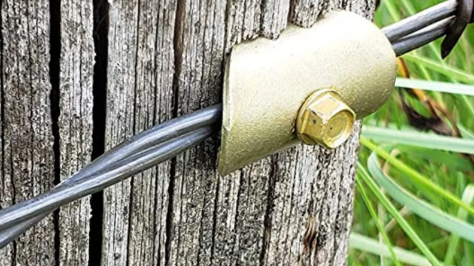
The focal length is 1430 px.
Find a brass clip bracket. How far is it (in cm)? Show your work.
Position in the image: (303, 87)
Endpoints: (221, 134), (386, 39)
Size in the image = sqrt((386 - 221)^2 + (134 - 39)^2) = 190 px
Real size: about 3.2 cm
Depth = focal length * real size / size in the image = 1430 * 3.2 / 190 = 24.1 cm
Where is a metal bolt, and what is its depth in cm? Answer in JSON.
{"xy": [325, 119], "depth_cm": 23.6}
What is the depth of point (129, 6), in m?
0.229
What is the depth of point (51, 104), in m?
0.236
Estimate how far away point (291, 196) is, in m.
0.261
